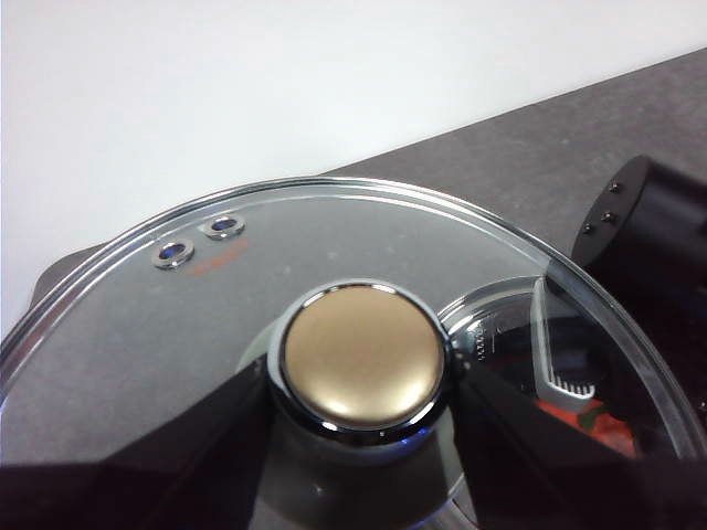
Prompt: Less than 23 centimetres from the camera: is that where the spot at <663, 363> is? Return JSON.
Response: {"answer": true}

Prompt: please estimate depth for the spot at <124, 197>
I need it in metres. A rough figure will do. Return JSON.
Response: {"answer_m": 0.76}

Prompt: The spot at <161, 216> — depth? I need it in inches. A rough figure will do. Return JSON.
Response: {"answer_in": 7}

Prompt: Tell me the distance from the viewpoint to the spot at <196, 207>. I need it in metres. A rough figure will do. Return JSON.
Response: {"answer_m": 0.19}

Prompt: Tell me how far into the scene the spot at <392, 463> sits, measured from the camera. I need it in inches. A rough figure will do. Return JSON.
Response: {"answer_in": 4}

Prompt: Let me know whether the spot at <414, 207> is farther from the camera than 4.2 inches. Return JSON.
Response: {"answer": true}

